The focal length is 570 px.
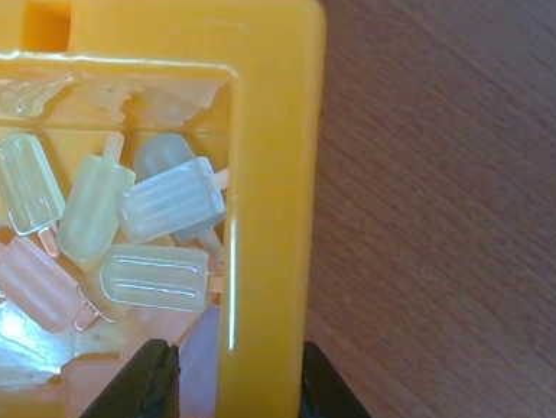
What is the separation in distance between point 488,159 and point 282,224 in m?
0.09

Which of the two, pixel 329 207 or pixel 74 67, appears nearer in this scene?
pixel 74 67

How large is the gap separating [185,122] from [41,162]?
4.3 cm

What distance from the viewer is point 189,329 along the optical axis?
0.14 metres

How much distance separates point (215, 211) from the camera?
136mm

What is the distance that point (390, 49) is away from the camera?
139mm

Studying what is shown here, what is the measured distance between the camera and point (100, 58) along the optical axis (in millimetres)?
67

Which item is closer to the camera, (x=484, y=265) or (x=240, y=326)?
(x=240, y=326)

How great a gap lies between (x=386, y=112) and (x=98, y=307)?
88mm

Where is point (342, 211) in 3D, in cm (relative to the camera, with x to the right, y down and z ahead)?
(1.6, 0.1, 14.2)

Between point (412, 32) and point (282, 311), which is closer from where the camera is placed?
point (282, 311)

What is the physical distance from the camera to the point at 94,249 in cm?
14.5

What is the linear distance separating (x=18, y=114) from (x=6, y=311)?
0.05m

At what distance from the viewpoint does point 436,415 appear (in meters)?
0.14

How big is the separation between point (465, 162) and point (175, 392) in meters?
0.09

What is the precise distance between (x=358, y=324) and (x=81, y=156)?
83 mm

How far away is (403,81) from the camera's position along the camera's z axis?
0.14 m

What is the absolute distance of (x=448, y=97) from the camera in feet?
0.45

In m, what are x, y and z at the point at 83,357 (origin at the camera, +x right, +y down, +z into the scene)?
(-0.051, 0.039, 0.147)

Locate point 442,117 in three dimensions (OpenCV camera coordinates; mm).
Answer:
(39, -22, 138)

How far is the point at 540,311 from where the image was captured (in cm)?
13.7
